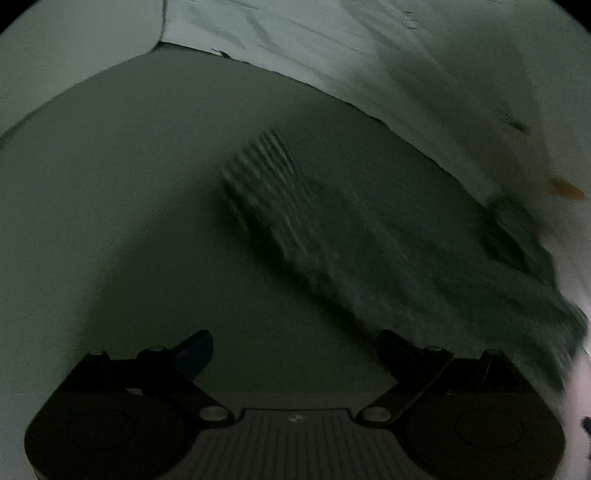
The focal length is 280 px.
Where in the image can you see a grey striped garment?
(369, 251)

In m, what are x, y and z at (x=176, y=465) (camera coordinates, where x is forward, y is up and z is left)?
(0.040, -0.040, 0.025)

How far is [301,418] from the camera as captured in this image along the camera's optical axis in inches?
2.36

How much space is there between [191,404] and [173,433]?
1.4 centimetres

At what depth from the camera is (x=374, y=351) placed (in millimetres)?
208

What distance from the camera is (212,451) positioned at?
0.046 m

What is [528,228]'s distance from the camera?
0.325m

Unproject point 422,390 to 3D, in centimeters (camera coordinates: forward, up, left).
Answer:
(6.9, -3.7, -3.6)

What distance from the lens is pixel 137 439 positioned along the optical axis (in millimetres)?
45

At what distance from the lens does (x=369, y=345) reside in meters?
0.208

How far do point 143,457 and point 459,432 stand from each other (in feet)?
0.232

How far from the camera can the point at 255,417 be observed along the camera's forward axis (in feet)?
0.196

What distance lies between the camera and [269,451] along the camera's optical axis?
0.048 m
